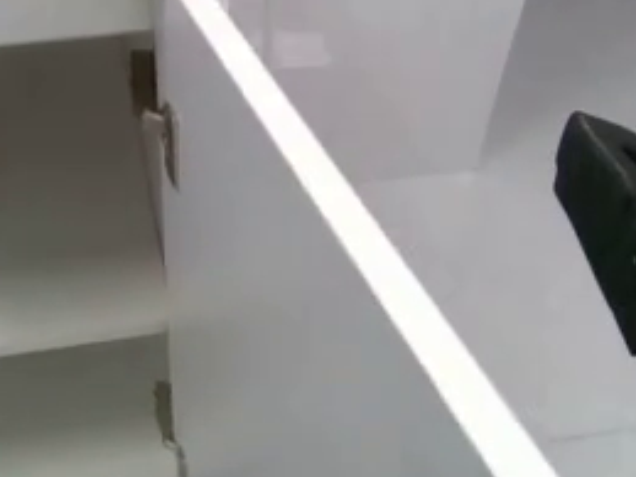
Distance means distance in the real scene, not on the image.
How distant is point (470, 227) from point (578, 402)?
0.313 metres

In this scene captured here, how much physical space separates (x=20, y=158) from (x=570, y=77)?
113.8 centimetres

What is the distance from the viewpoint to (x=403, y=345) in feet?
0.905

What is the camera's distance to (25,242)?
70.6 centimetres

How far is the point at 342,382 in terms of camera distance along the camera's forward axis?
33.2 cm

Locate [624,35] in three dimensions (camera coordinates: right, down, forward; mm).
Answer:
(604, -406, 1666)

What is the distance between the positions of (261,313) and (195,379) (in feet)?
0.810

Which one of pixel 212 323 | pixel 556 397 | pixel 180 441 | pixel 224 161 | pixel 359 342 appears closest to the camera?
pixel 359 342

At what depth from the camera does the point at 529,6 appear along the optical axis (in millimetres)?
1688

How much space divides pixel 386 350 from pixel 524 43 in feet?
4.769

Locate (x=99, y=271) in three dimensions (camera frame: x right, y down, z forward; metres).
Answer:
(-0.193, 0.030, 0.692)

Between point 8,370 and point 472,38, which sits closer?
point 8,370

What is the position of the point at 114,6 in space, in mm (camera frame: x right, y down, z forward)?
(-116, -131, 436)

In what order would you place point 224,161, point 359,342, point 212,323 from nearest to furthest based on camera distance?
1. point 359,342
2. point 224,161
3. point 212,323

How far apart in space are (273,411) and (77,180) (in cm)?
41.3

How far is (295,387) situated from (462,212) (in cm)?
100.3

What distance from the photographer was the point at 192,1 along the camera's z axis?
1.278 feet

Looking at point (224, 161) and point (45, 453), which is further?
point (45, 453)

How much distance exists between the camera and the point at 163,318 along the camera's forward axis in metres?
0.670

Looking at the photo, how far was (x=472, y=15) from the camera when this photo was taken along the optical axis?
1.273 meters

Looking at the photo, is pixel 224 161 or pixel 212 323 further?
pixel 212 323

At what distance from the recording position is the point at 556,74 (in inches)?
62.20

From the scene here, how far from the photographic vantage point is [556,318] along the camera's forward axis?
1.233m
